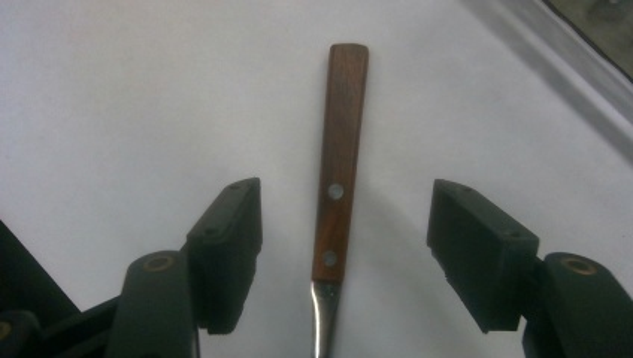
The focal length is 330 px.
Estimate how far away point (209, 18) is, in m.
0.148
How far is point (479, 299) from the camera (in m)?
0.075
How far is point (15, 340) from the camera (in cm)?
5.2
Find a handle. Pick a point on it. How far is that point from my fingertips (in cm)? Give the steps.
Where the fingertips would meet: pixel (341, 198), depth ~ 11.2 cm
Handle: pixel (348, 54), depth ~ 13.3 cm
Ahead = object depth - fingertip depth = 13.3 - 11.2 = 2.1 cm
Right of the fingertips ~ 0.5 cm
Down from the fingertips ~ -5.8 cm
Total distance = sqrt(ahead**2 + right**2 + down**2) = sqrt(2.1**2 + 0.5**2 + (-5.8)**2) = 6.2 cm
